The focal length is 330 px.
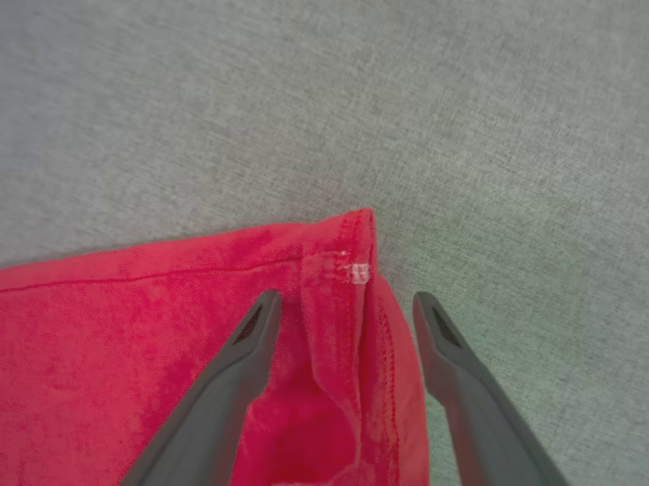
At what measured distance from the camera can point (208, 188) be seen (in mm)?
118

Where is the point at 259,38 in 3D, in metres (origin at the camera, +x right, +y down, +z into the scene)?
(-0.023, -0.073, 0.119)

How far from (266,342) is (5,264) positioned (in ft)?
0.35

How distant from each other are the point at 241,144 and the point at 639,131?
15.4 centimetres

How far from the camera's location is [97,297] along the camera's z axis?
11.5cm

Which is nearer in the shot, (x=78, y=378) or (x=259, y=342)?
(x=259, y=342)

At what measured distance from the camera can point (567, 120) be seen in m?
0.12

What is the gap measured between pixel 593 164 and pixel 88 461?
0.21 metres

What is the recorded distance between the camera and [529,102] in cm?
11.9

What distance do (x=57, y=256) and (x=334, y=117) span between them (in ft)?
0.36

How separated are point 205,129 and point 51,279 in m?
0.07

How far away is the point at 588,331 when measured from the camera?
0.12 metres

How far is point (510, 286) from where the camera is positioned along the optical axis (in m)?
0.12

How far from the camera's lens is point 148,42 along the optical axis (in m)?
0.12

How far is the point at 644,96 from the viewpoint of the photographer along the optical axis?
121 millimetres

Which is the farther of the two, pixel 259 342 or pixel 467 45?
pixel 467 45

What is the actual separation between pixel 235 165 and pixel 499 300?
10.6 centimetres

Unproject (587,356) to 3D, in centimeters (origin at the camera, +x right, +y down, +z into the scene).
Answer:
(9.9, 4.3, 11.8)

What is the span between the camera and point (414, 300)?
10.3cm

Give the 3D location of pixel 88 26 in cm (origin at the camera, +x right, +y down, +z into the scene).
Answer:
(-8.4, -7.8, 11.9)

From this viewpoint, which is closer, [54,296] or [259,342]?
[259,342]
